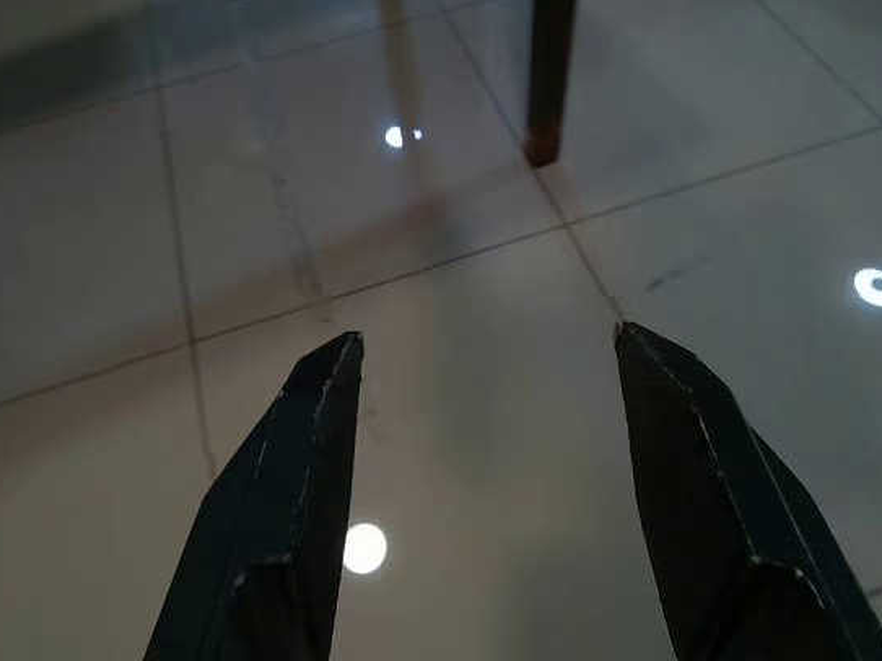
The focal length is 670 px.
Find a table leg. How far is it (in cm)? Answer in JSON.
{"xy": [547, 46], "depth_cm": 85.2}
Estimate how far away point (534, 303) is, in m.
0.909
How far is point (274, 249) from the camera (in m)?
0.984
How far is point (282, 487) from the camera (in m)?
0.073
